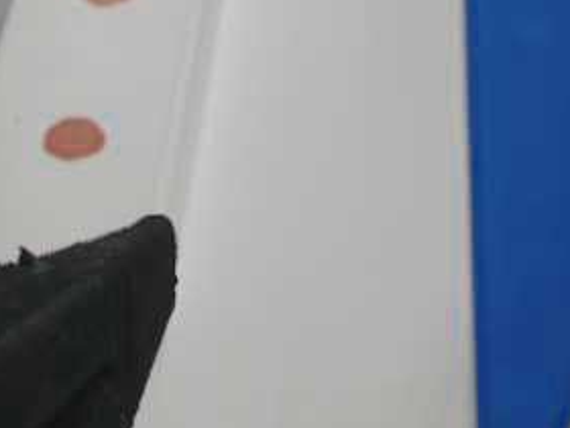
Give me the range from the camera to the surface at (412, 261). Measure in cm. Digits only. 37
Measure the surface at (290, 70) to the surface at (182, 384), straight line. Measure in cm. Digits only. 12
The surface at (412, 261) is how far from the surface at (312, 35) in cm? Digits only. 9
